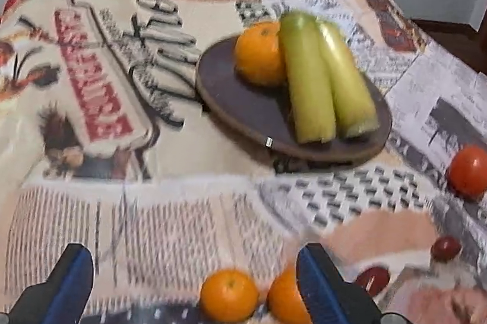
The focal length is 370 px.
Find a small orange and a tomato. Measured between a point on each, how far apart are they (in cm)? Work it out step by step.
Small orange: pixel (230, 293), depth ≈ 19.4 cm
Tomato: pixel (470, 172), depth ≈ 26.5 cm
Difference in the image plane ≈ 23.9 cm
Depth difference = 26.5 - 19.4 = 7.1 cm
Straight-line distance = √(difference in the image plane² + depth difference²) = √(23.9² + 7.1²) = 24.9 cm
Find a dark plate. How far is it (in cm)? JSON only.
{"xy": [256, 111], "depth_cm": 31.8}
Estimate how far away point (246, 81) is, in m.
0.349
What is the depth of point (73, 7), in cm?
44.7
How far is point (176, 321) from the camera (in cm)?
19.5
